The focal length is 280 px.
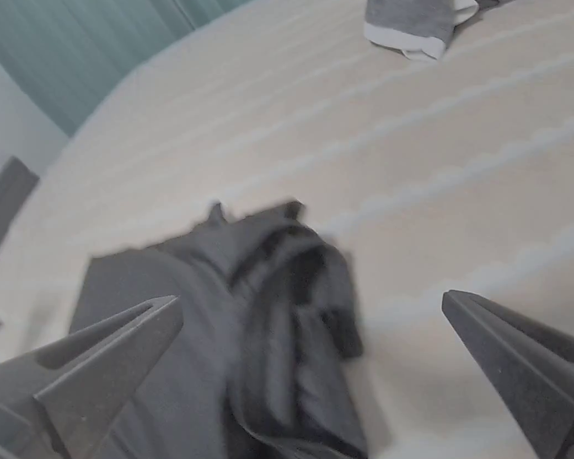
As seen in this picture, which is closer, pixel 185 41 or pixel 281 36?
pixel 281 36

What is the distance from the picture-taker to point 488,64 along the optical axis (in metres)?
0.207

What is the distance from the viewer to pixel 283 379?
0.531 ft

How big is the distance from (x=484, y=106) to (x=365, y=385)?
0.227m

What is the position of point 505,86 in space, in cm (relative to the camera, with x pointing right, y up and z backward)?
(19.4, 11.5, -18.8)

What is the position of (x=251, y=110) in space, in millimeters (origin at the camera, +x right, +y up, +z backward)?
(-51, 162, -371)

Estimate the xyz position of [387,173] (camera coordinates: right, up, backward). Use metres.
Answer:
(0.079, 0.042, -0.213)

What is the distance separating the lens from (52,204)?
2.114 ft

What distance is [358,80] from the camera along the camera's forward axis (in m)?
0.292

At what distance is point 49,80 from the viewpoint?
5.239ft

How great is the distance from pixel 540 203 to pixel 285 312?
0.174 metres

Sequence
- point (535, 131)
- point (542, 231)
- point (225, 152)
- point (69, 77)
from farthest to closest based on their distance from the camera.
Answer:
point (69, 77)
point (225, 152)
point (535, 131)
point (542, 231)

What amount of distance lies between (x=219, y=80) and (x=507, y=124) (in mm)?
504

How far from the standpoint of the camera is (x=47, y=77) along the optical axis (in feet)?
5.158

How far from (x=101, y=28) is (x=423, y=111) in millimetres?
2032

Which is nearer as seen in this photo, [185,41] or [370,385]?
[370,385]

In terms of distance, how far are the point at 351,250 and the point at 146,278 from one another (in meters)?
0.191

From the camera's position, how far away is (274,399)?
0.520 ft

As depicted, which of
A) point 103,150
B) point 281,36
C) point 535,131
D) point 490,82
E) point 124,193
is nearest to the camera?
point 535,131

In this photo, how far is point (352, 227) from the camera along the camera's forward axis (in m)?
0.207

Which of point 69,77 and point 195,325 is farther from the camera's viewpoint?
point 69,77

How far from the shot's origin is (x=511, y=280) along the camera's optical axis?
5.34 inches

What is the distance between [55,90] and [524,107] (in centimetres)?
266.7
